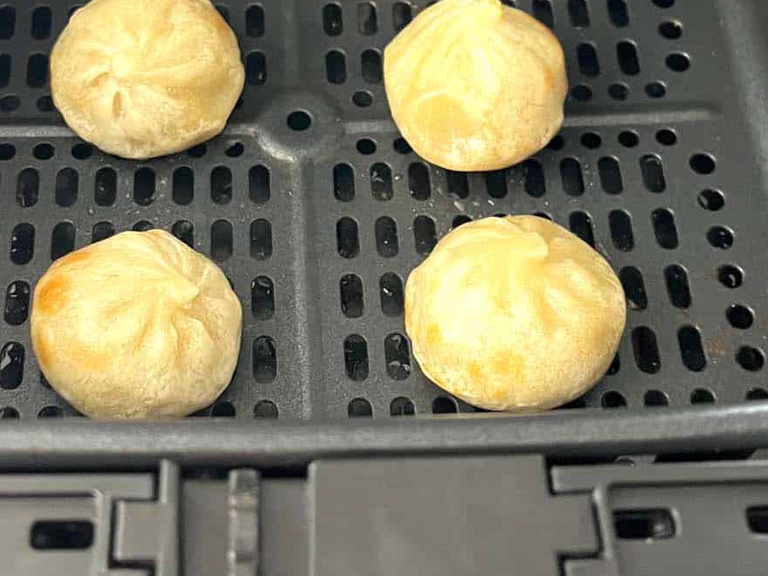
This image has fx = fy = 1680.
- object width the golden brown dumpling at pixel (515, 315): 5 cm
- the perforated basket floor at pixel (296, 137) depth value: 40 cm
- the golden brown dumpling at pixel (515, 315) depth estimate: 35 cm
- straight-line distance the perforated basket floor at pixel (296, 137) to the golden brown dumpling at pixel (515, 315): 8 cm
